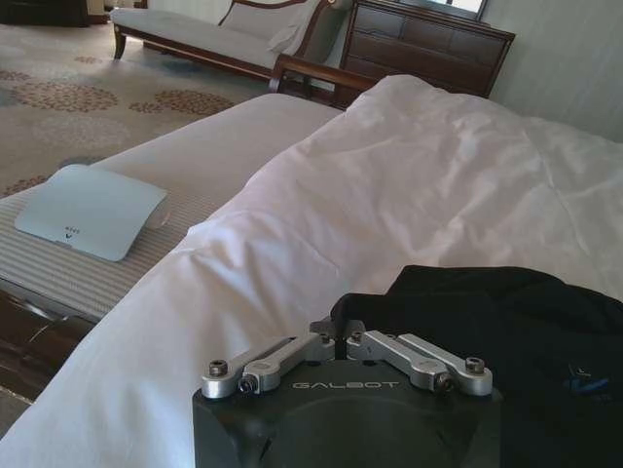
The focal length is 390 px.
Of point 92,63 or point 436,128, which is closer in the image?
point 436,128

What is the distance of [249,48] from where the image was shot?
286.0cm

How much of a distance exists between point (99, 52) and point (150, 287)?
3.676 meters

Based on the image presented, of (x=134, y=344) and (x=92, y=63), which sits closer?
(x=134, y=344)

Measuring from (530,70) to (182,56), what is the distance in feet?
9.640

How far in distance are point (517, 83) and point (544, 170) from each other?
2.697 meters

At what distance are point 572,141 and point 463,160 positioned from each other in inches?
24.59

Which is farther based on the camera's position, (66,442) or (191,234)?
(191,234)

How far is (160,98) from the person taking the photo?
8.440 feet

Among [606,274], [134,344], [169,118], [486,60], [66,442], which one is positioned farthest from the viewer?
[486,60]

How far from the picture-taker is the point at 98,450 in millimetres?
193

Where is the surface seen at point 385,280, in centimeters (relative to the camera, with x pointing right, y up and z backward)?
(8.1, -4.6, -42.6)

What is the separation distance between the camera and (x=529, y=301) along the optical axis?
354mm

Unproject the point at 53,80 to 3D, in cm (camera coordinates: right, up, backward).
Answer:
(-163.6, 99.9, -240.8)

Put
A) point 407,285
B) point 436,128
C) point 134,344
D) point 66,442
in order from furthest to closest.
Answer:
1. point 436,128
2. point 407,285
3. point 134,344
4. point 66,442

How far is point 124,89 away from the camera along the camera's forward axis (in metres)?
2.575

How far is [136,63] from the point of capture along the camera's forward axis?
3.123 meters

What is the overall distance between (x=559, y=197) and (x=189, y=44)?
9.772 feet

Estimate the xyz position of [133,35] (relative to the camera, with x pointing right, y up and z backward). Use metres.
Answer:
(-1.410, 1.604, -3.014)

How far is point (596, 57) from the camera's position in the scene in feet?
9.213

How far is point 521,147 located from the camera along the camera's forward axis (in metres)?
0.949

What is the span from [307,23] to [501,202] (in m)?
2.469

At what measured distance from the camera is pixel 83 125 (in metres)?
1.986
